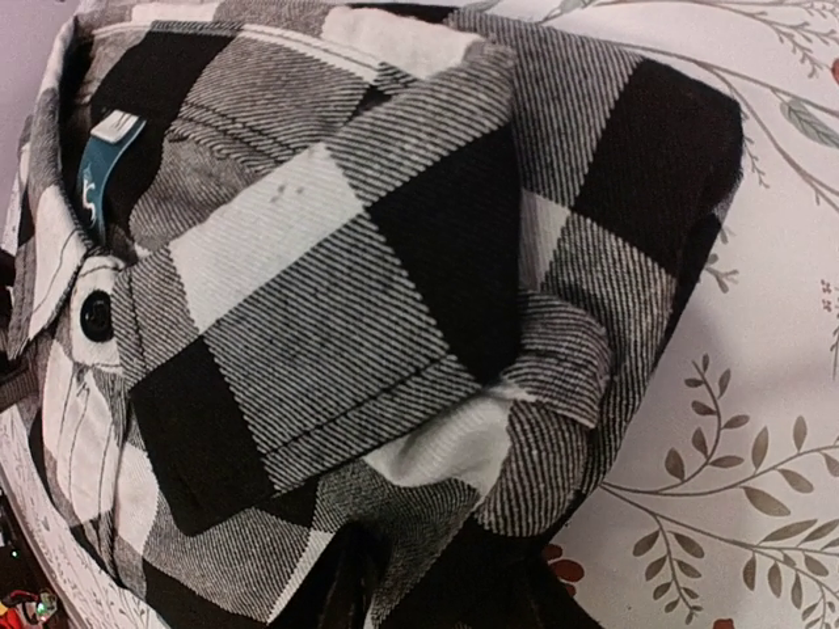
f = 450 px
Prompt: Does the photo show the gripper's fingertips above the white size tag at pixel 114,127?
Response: no

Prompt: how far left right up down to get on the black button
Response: 0.078 metres left and 0.047 metres up

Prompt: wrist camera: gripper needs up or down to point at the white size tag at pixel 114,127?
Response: up

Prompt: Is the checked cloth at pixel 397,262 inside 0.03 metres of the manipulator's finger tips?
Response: no

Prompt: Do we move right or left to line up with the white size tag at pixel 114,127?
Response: left

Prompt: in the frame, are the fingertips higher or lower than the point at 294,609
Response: higher

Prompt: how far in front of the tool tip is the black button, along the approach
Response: 0.015 metres

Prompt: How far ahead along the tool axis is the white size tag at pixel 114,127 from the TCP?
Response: 0.043 metres

